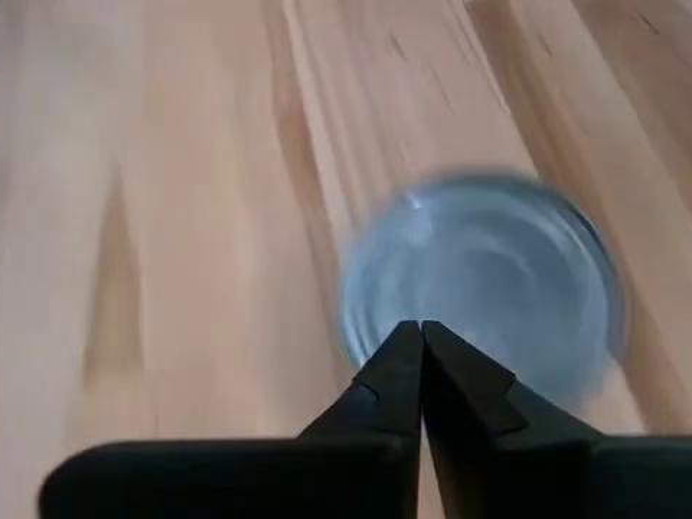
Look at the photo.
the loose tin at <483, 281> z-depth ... 0.169 meters
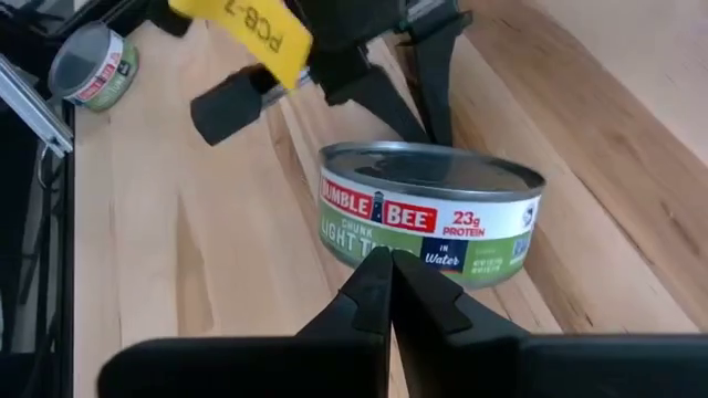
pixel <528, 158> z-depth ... 0.185 meters
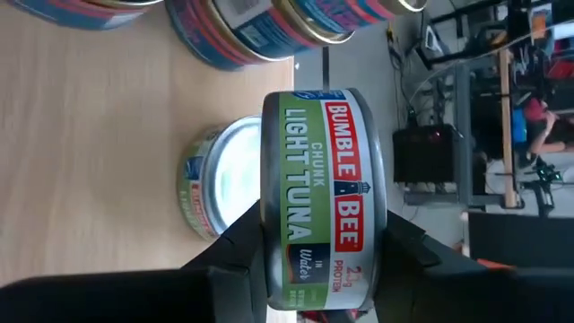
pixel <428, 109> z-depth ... 2.768 meters
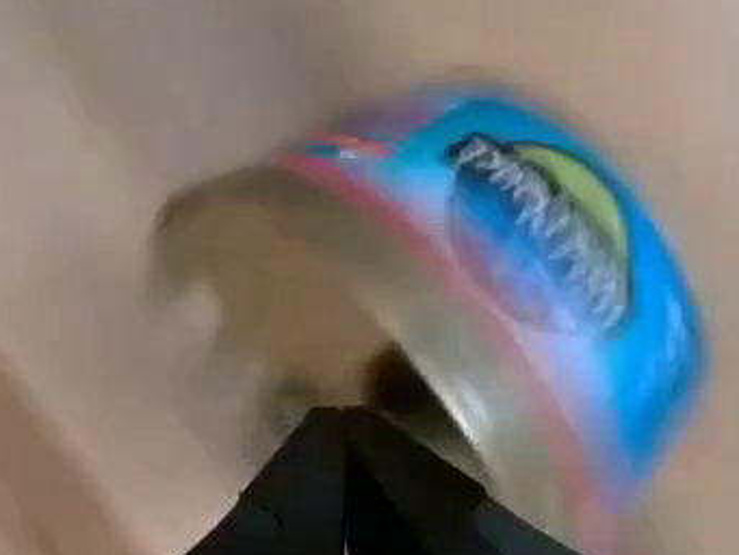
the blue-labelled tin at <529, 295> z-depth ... 0.110 meters
